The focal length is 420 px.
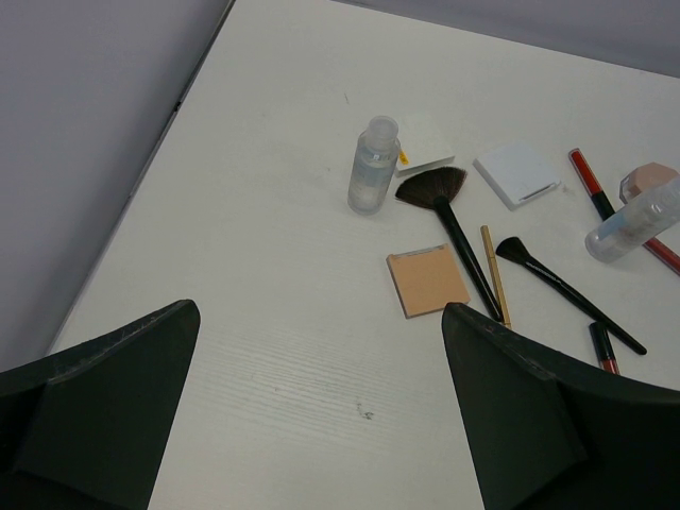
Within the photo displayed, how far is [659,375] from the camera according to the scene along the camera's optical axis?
0.400 m

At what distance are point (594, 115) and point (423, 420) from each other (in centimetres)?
46.6

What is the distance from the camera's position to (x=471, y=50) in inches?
22.98

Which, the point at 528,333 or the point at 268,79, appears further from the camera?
the point at 268,79

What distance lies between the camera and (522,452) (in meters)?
0.087

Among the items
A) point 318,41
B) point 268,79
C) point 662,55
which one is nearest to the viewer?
point 268,79

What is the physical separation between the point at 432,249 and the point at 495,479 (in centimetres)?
34.3

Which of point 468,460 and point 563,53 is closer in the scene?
point 468,460

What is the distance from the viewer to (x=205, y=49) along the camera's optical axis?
561 mm

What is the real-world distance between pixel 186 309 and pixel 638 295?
476 millimetres

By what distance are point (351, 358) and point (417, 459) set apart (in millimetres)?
102

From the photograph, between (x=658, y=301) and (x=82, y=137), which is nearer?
(x=82, y=137)

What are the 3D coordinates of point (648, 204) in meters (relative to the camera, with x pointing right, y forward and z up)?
(0.287, 0.376, 0.053)

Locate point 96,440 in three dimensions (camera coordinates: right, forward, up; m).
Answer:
(-0.051, 0.088, -0.038)

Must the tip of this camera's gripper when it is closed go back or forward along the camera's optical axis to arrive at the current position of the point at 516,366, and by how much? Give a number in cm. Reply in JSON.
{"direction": "back", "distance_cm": 6.0}

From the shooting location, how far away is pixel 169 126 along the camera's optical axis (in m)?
0.488

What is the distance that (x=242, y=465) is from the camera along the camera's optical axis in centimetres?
34.0

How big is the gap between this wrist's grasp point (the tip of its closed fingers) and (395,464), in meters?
0.259

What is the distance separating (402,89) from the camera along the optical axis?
53.9cm

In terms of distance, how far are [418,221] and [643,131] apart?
35.4cm

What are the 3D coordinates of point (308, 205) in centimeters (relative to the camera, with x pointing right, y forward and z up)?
(-2.9, 45.2, 6.2)

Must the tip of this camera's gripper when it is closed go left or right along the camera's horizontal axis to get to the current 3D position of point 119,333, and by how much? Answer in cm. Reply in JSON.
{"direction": "left", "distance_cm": 5.1}

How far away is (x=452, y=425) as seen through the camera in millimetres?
366

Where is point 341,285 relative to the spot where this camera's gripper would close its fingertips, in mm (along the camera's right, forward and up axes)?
(12, 266, -6)

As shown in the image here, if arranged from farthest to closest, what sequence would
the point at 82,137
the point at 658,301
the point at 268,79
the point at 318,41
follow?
1. the point at 318,41
2. the point at 268,79
3. the point at 658,301
4. the point at 82,137

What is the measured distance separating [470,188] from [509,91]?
0.180m

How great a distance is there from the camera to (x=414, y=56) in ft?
1.863
